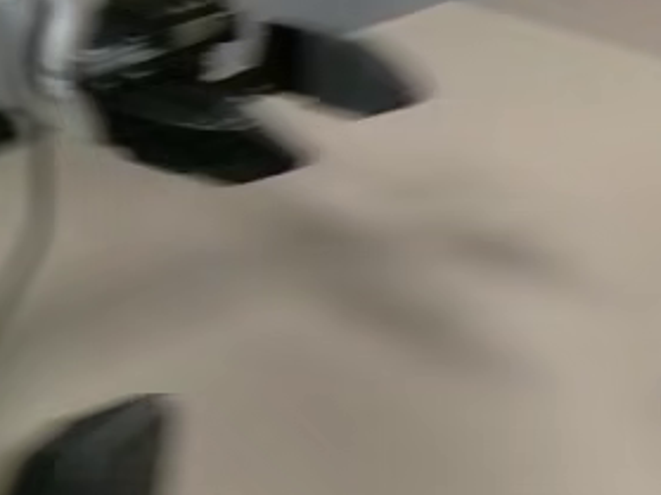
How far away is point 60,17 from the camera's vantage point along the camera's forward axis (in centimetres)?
37.9

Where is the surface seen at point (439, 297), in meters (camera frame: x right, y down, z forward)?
(0.053, 0.025, 0.457)

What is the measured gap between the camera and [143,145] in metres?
0.38

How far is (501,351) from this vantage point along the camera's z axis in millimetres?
409

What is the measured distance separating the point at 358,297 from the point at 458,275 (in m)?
0.05

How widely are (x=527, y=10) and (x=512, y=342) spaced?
0.52m

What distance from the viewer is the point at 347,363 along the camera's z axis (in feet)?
1.40

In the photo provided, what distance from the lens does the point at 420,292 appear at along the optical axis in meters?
0.47

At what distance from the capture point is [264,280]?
509 mm

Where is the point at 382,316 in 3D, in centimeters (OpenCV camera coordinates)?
(2.5, 3.4, 45.3)

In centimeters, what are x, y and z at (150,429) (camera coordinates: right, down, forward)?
(-1.8, 1.9, 9.5)

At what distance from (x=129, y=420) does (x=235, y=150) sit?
0.27 meters

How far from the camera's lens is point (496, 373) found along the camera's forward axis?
1.308 ft

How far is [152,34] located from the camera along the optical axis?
38.6 centimetres

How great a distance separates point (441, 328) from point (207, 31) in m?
0.17

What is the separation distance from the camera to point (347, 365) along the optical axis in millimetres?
424
